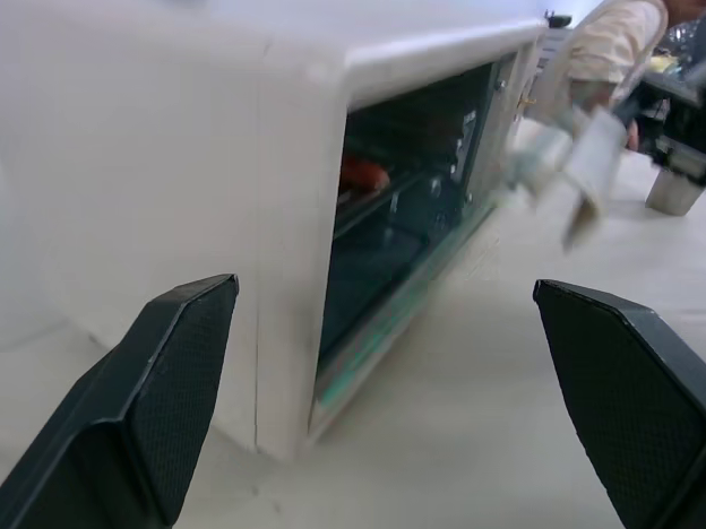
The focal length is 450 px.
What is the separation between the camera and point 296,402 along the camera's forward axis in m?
0.186

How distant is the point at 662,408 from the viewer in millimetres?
63

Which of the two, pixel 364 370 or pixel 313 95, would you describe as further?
pixel 364 370

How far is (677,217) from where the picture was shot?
508 millimetres

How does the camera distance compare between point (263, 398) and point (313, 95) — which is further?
point (263, 398)

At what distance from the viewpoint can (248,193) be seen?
0.139 metres

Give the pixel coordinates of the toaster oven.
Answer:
(163, 183)

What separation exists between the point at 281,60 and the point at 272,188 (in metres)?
0.036

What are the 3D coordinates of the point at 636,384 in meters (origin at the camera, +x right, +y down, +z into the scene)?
(0.044, 0.019, 0.068)

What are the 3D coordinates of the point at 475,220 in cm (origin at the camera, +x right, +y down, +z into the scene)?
(11.0, -3.9, 40.1)

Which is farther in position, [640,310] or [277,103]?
[277,103]

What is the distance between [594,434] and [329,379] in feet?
0.523

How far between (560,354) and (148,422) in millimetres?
77

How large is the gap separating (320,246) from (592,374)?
83 millimetres

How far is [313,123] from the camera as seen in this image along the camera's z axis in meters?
0.118

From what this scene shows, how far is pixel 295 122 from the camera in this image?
0.121 metres

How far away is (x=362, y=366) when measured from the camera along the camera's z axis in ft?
0.799

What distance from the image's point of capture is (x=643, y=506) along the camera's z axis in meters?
0.066
